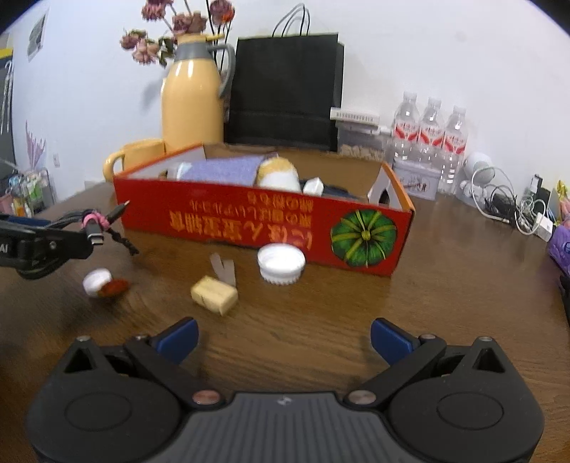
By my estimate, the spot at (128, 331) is 6.5 inches from the camera.
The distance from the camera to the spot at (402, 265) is 10.4 inches.
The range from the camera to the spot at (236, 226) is 9.8 inches.
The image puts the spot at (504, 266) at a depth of 11.0 inches.
